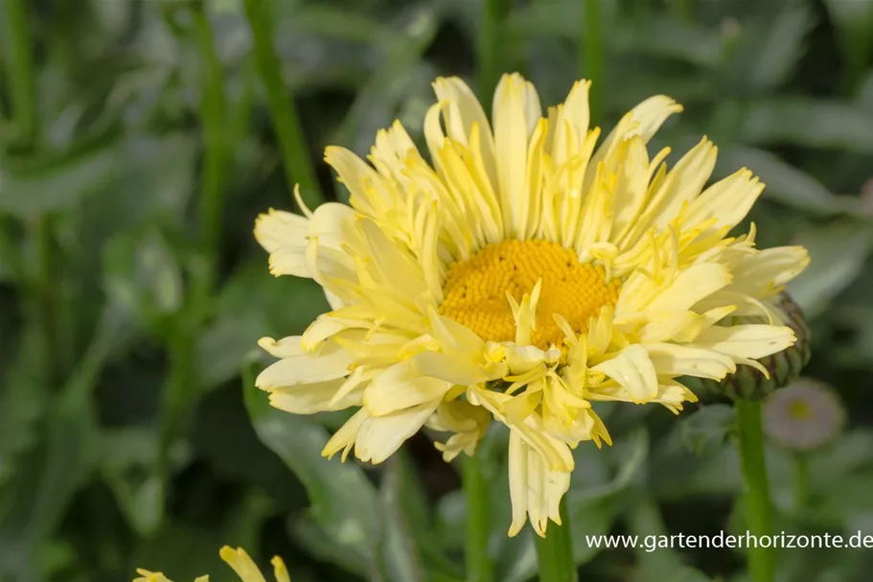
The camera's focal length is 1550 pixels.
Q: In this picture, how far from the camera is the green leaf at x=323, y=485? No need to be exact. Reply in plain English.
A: The green leaf at x=323, y=485 sits about 31 cm away.
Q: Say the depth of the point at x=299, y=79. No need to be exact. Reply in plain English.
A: Its depth is about 45 cm.
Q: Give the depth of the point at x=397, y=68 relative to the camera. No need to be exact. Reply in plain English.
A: Roughly 40 cm.
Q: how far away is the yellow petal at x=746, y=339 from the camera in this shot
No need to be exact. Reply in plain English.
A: Around 24 cm.
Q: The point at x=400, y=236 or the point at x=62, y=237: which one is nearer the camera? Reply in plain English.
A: Looks like the point at x=400, y=236.
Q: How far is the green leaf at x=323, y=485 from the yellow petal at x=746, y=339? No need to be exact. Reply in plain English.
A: 10 cm or so.
